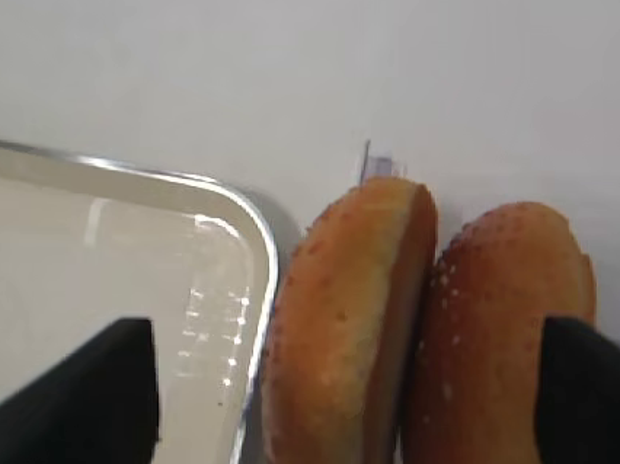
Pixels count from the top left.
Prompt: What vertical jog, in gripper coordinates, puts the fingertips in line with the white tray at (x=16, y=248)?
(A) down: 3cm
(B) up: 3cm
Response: A

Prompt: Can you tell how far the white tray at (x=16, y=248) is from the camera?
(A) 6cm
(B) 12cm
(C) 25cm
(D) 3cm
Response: C

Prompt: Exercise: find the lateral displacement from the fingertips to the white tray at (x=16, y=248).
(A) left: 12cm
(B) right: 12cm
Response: A

